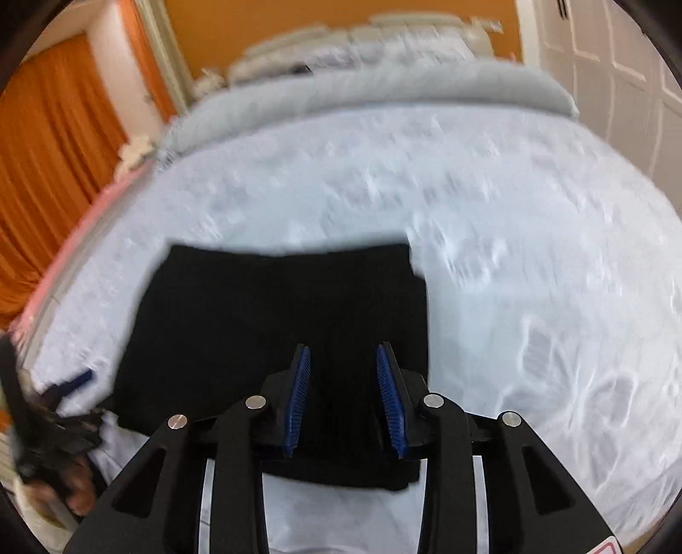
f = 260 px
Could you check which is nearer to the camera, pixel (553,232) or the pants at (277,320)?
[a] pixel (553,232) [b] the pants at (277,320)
b
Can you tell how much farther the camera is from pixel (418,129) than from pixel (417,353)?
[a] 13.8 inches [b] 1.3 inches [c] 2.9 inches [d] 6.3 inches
a
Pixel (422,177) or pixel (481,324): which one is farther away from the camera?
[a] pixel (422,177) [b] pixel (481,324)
a
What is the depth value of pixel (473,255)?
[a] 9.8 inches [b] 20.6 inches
a
